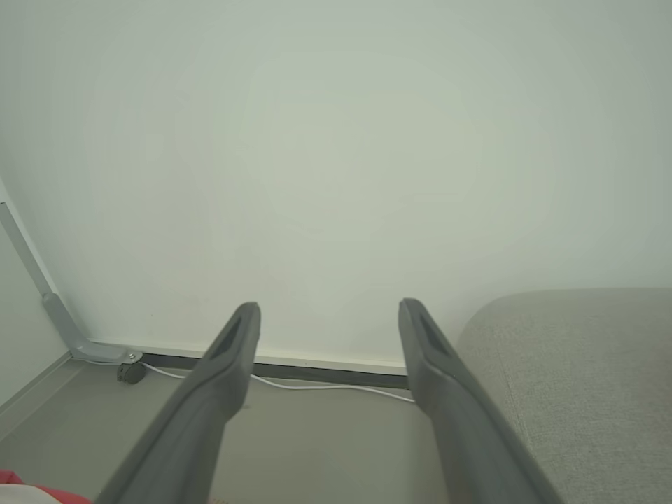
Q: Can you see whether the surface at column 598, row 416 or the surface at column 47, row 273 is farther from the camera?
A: surface at column 47, row 273
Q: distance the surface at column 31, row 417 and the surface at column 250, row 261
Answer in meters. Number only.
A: 0.693
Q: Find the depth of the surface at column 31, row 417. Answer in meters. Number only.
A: 0.767
